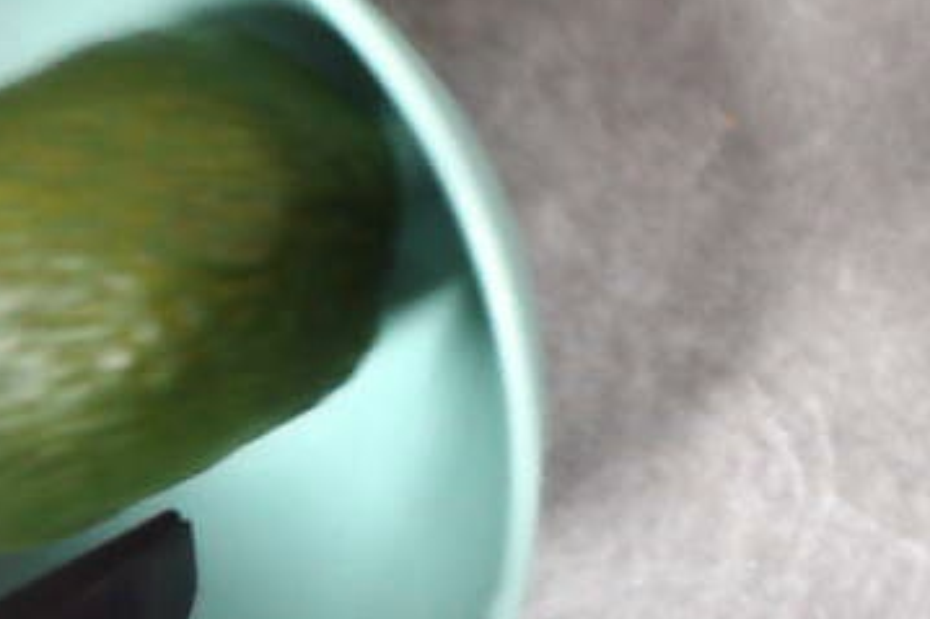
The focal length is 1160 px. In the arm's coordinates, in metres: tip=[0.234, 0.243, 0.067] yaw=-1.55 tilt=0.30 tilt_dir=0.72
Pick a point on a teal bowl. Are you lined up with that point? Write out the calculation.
Teal bowl: pixel (503, 350)
Where the gripper would land: (688, 426)
Gap right in the picture ≈ -0.011 m
Gap up in the picture ≈ 0.022 m
Picture right, in the arm's axes = (cos(yaw), sin(yaw)) = (cos(-1.55), sin(-1.55)) = (0.021, -1.000)
Picture up, in the arm's axes = (-sin(yaw), cos(yaw)) = (1.000, 0.021)
Move = gap right × picture right + gap up × picture up = -0.011 × (0.021, -1.000) + 0.022 × (1.000, 0.021) = (0.022, 0.011) m
Target = tip + move = (0.234, 0.243) + (0.022, 0.011) = (0.256, 0.254) m
Length of the move = √(0.022² + 0.011²) = 0.025 m
Lined up (within 0.02 m)? 0.025 ≥ 0.02, so no
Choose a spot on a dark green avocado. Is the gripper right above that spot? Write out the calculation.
Dark green avocado: pixel (84, 319)
Where the gripper would land: (688, 426)
Gap right in the picture ≈ -0.056 m
Gap up in the picture ≈ 0.023 m
Picture right, in the arm's axes = (cos(yaw), sin(yaw)) = (cos(-1.55), sin(-1.55)) = (0.021, -1.000)
Picture up, in the arm's axes = (-sin(yaw), cos(yaw)) = (1.000, 0.021)
Move = gap right × picture right + gap up × picture up = -0.056 × (0.021, -1.000) + 0.023 × (1.000, 0.021) = (0.022, 0.056) m
Target = tip + move = (0.234, 0.243) + (0.022, 0.056) = (0.256, 0.299) m
Length of the move = √(0.022² + 0.056²) = 0.060 m
Lined up (within 0.02 m)? 0.060 ≥ 0.02, so no
